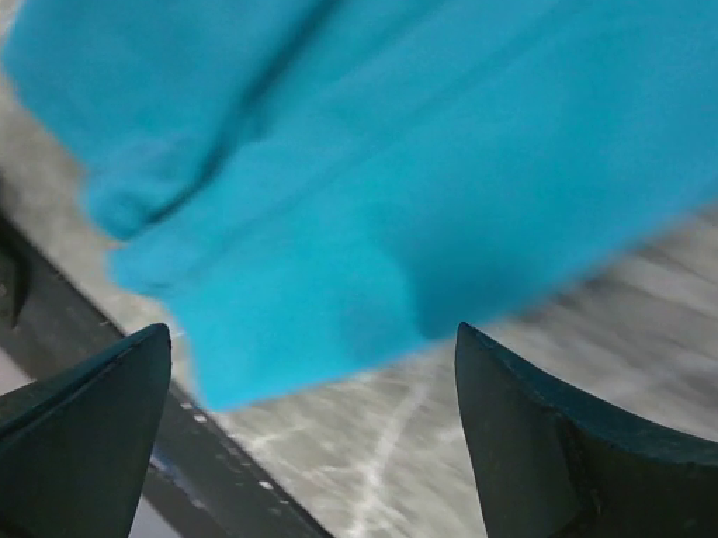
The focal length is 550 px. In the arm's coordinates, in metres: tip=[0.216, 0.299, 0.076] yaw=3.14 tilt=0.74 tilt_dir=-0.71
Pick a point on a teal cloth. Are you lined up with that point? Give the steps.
Teal cloth: at (351, 145)
Spot straight below the gripper: (410, 265)
Error right in the picture ≈ -0.024 m
Error up in the picture ≈ 0.039 m
Picture right, in the arm's axes = (cos(yaw), sin(yaw)) = (cos(3.14), sin(3.14)) = (-1.000, 0.002)
Picture up, in the arm's axes = (-sin(yaw), cos(yaw)) = (-0.002, -1.000)
Move = error right * picture right + error up * picture up = -0.024 * (-1.000, 0.002) + 0.039 * (-0.002, -1.000) = (0.024, -0.039) m
New position = tip + move = (0.216, 0.299) + (0.024, -0.039) = (0.240, 0.260) m
Distance to move = sqrt(0.024^2 + (-0.039)^2) = 0.046 m
Lined up (within 0.02 m)? 0.046 >= 0.02, so no
